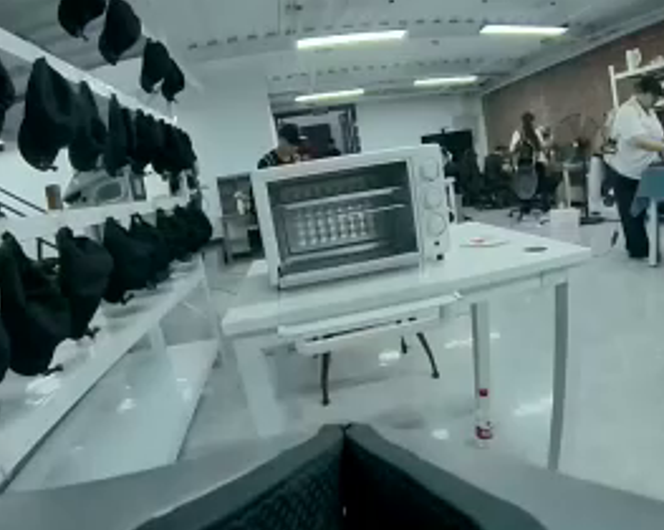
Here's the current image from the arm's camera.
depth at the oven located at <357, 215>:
0.8 metres.
